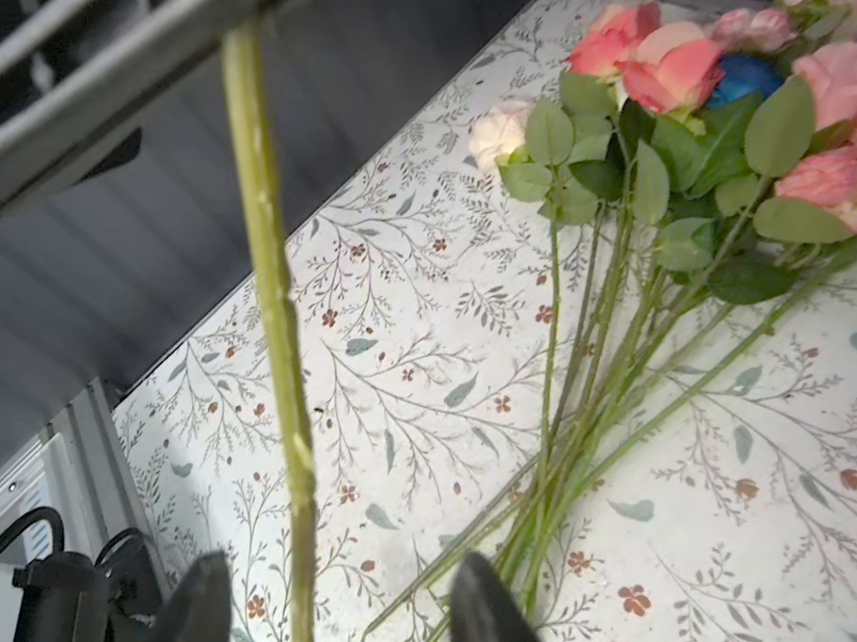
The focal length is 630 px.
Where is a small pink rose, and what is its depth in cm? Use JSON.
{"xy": [841, 68], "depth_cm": 38.2}
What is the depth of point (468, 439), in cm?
48.6
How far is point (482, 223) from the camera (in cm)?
60.1
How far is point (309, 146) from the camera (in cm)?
75.0
